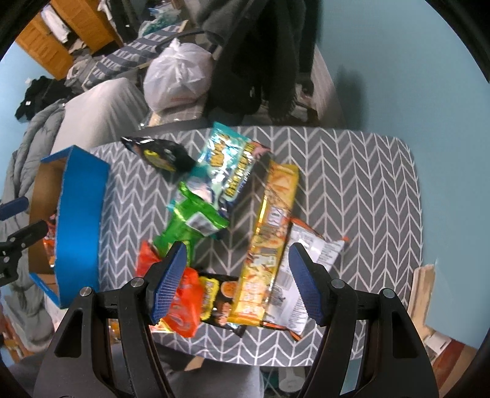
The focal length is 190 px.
Between the bag seen at (177, 78) and the long yellow cracker packet, the one that lies farther from the camera is the bag.
The distance separating the long yellow cracker packet seen at (268, 243) and the bag seen at (177, 78) is roughly 56.6 cm.
Side to side, the width of the long yellow cracker packet is about 4.2 cm.
